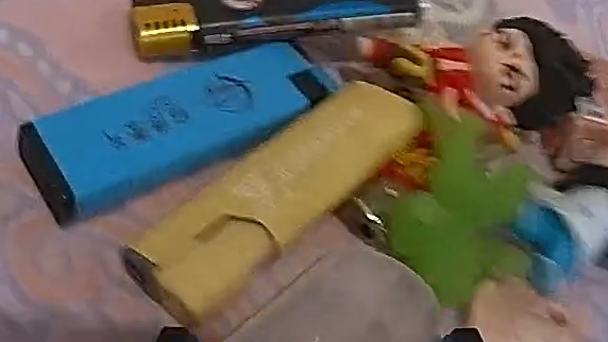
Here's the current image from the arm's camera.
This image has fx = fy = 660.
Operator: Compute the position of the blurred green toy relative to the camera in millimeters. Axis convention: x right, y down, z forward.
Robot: [32, 12, 152]
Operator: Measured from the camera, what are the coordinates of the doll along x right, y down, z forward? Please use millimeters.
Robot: [58, -26, 173]
